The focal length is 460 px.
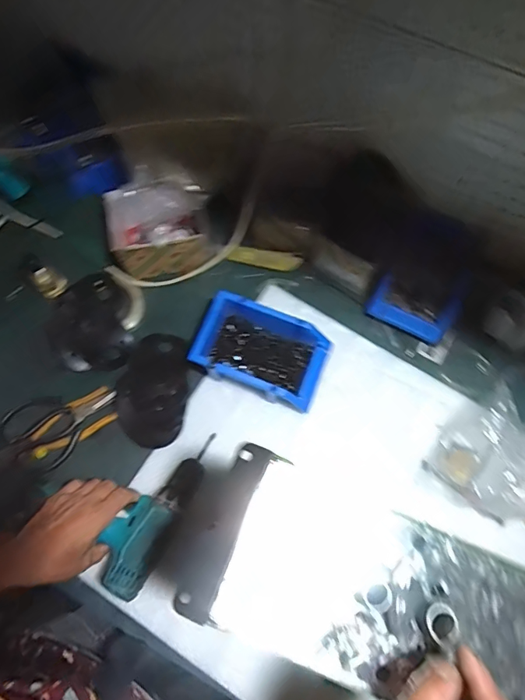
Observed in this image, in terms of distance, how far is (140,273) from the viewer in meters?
0.727

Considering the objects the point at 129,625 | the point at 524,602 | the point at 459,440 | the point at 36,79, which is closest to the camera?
the point at 524,602

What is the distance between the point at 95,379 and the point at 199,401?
0.170 m

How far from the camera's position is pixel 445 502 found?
0.635 m

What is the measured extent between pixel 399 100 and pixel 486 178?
0.163 m

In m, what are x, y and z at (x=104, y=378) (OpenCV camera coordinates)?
(-0.244, 0.044, 0.703)

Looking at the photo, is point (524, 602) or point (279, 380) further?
point (279, 380)

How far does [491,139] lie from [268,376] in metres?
0.432

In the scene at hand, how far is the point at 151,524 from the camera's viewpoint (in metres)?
0.580

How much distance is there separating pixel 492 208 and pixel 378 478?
416 mm

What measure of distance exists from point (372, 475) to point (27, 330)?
57.2 cm

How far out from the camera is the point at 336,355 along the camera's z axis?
27.49 inches

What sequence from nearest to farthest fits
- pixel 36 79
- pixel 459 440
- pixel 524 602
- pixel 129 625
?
pixel 524 602, pixel 129 625, pixel 459 440, pixel 36 79

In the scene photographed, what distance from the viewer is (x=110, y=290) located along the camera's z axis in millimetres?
743

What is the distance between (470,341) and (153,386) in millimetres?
491

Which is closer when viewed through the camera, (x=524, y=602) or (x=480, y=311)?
(x=524, y=602)

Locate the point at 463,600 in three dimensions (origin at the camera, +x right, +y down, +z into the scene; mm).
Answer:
(173, 215, 390)

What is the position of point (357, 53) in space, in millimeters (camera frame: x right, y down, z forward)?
(111, -344, 529)

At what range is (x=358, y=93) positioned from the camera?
22.62 inches

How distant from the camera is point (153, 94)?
746mm

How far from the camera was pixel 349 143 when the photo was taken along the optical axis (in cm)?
62.6

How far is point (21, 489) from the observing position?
2.138ft

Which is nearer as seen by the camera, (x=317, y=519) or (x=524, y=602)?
(x=524, y=602)
